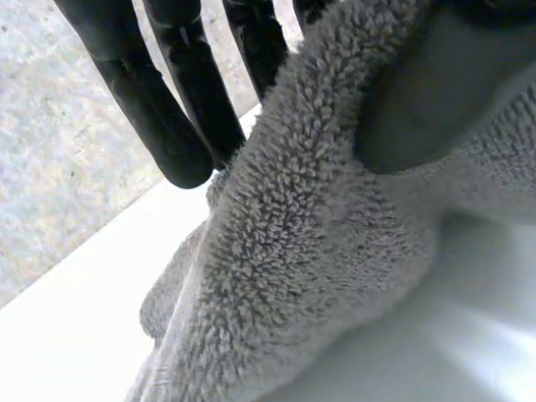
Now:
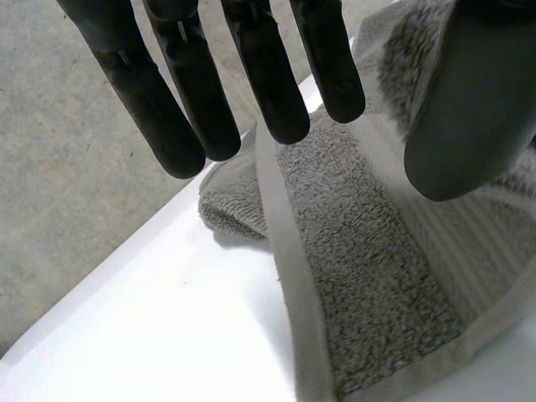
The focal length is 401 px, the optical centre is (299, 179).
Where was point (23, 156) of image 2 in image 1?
out of view
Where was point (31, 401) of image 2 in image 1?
out of view
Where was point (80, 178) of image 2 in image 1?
[15, 197]
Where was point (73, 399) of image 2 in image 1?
out of view
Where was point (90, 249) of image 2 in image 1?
[22, 269]
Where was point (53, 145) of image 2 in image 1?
out of view
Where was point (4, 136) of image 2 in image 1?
out of view
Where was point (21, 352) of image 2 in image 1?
out of view
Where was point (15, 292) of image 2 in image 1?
out of view
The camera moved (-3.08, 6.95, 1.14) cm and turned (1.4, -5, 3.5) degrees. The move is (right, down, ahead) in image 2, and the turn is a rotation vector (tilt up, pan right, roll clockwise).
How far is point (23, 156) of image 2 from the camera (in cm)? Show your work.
In image 1: out of view, so can't triangulate
Estimated depth ≈ 59.9 cm
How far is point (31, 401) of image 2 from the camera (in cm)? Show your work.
In image 1: out of view, so can't triangulate
Estimated depth ≈ 35.3 cm
